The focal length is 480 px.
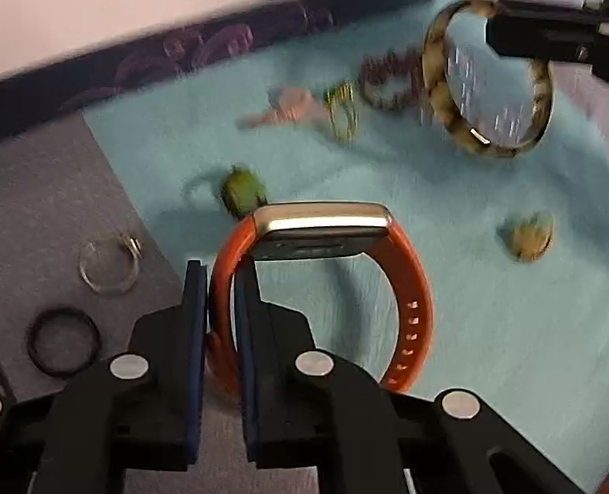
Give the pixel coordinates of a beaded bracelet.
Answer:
[393,80]

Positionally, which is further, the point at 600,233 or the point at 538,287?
the point at 600,233

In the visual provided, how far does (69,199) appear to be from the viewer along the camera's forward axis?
143mm

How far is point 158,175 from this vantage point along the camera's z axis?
15.7 cm

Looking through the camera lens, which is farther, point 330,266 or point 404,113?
point 404,113

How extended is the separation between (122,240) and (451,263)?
12.0 centimetres

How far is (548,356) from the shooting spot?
0.576 ft

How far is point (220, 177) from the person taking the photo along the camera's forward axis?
0.165 meters

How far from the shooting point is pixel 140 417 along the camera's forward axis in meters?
0.072

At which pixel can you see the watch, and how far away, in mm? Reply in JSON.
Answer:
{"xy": [324, 272], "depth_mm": 162}

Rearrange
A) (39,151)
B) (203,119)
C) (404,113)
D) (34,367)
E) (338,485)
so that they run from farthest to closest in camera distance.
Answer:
(404,113) > (203,119) > (39,151) > (34,367) > (338,485)

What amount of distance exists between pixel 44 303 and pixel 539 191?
215 mm

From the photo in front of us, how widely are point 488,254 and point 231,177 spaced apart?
4.28 inches

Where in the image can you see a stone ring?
(240, 188)

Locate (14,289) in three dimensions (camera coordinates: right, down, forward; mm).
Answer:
(-87, 16, 126)

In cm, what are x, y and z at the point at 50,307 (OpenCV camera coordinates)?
(-7.4, 2.1, 12.8)

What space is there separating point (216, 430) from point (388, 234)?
7.5cm

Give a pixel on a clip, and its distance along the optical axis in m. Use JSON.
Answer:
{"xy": [284, 111], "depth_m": 0.184}

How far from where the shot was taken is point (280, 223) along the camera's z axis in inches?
4.89

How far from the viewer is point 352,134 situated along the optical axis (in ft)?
0.624

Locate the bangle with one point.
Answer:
(481, 86)

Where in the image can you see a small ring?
(341, 113)

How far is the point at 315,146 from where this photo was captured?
0.600 feet
